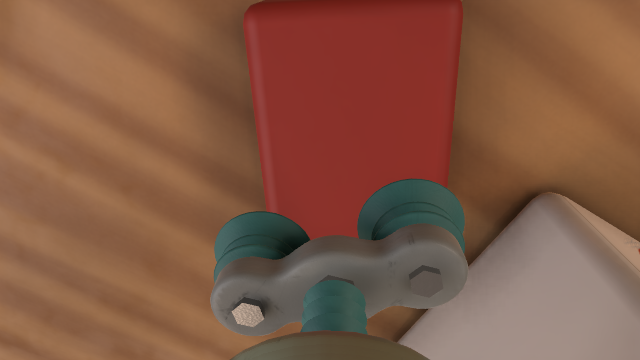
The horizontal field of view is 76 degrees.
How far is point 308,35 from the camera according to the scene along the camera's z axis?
165mm

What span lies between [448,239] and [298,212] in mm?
106

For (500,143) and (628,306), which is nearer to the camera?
(628,306)

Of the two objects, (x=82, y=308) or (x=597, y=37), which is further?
(x=82, y=308)

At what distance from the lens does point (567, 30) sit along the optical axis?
0.202 meters

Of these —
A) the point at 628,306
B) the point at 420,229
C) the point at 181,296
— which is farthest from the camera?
the point at 181,296

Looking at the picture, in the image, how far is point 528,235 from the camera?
0.732ft

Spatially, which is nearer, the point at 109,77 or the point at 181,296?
the point at 109,77

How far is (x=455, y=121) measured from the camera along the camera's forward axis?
0.225 meters

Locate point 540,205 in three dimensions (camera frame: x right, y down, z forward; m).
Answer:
(0.121, 0.014, 0.227)

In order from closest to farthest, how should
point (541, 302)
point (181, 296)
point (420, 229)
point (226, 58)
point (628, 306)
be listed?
1. point (420, 229)
2. point (628, 306)
3. point (541, 302)
4. point (226, 58)
5. point (181, 296)

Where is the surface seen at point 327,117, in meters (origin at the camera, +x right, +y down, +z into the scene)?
(0.003, -0.027, 0.180)

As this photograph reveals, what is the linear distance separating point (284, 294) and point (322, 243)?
0.017 meters

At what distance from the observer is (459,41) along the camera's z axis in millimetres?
167

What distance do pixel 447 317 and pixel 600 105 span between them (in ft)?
0.477

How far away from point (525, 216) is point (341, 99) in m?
0.132

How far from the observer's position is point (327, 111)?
0.586 ft

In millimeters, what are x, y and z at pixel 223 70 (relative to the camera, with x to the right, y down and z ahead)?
(-51, -58, 218)

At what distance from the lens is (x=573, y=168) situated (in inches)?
9.21

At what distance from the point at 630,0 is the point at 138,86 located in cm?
24.9

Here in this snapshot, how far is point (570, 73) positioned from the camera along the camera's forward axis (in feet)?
0.693

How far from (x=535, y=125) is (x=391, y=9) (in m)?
0.115

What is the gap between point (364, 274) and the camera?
107 millimetres
